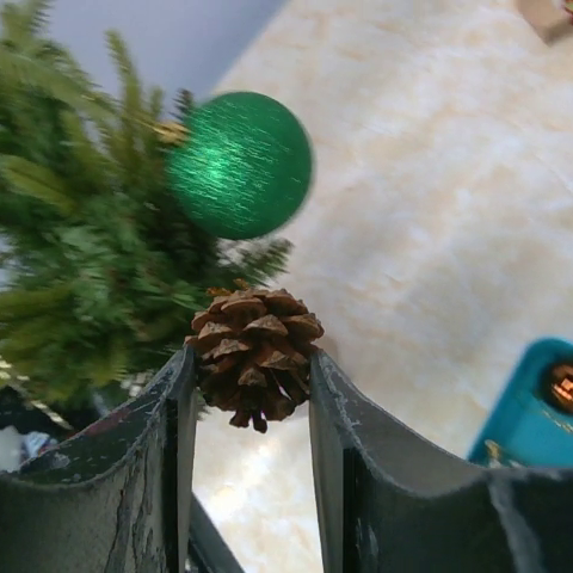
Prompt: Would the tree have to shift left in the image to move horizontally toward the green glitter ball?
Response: no

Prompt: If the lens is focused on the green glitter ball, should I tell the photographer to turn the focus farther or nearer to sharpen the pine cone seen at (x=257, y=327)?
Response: nearer

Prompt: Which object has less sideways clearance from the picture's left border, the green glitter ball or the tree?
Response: the tree

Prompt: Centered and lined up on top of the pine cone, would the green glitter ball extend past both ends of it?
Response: yes

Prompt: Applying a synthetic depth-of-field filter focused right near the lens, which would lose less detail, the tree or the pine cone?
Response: the pine cone

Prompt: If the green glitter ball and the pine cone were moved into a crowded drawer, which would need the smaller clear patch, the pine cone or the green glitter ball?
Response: the pine cone

